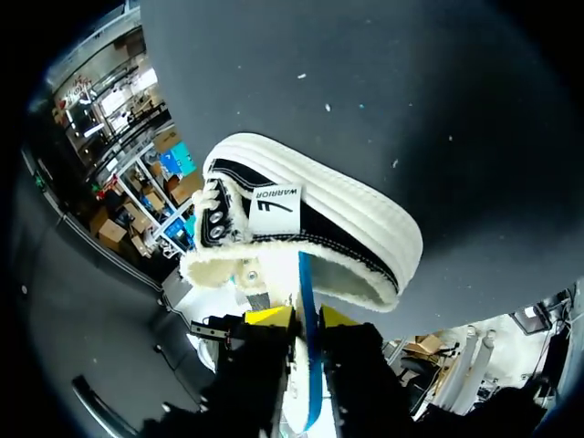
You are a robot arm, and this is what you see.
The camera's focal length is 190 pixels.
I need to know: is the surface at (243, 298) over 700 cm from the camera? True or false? False.
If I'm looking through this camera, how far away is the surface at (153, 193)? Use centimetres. 206.7
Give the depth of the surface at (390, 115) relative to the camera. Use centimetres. 7.1
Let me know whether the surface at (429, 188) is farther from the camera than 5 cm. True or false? True.
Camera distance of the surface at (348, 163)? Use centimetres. 11.5
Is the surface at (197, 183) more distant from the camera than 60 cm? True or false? True.
